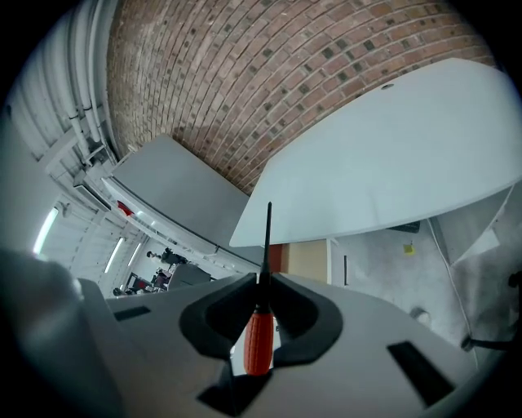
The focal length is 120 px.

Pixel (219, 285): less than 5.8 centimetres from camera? no
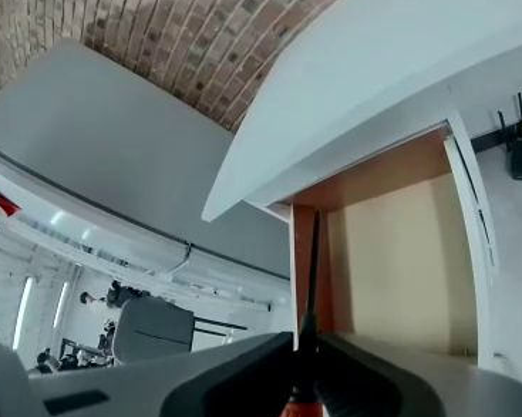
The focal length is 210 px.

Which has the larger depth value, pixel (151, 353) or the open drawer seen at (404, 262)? pixel (151, 353)
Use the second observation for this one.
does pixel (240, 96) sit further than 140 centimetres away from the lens no
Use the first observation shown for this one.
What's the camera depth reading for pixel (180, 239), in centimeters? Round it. about 73 centimetres
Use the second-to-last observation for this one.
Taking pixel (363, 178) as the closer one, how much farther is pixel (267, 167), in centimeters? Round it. about 51 centimetres
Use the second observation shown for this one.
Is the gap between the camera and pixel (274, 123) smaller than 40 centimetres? yes
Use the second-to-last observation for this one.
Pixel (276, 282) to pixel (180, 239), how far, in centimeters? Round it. about 86 centimetres
